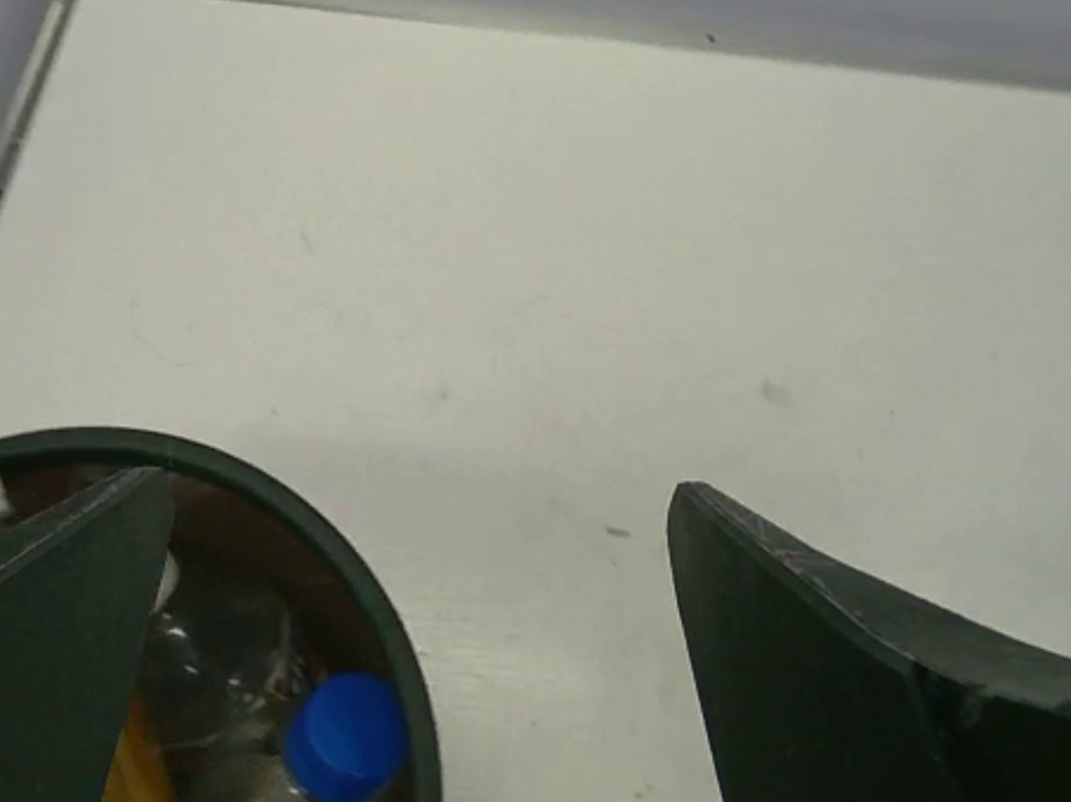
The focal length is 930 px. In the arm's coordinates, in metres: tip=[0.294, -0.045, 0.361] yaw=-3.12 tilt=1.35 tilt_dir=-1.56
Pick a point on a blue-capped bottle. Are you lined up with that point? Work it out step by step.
Blue-capped bottle: pixel (343, 741)
Going straight down, the gripper lands at: (408, 632)
Offset right in the picture ≈ -0.016 m
Offset up in the picture ≈ -0.026 m
Picture right, in the arm's axes = (cos(yaw), sin(yaw)) = (cos(-3.12), sin(-3.12)) = (-1.000, -0.022)
Picture up, in the arm's axes = (-sin(yaw), cos(yaw)) = (0.022, -1.000)
Move = offset right * picture right + offset up * picture up = -0.016 * (-1.000, -0.022) + (-0.026) * (0.022, -1.000) = (0.015, 0.026) m
Goal = tip + move = (0.294, -0.045) + (0.015, 0.026) = (0.309, -0.019) m
Length of the move = sqrt(0.015^2 + 0.026^2) = 0.030 m
Lined up (within 0.02 m)? 0.030 >= 0.02, so no
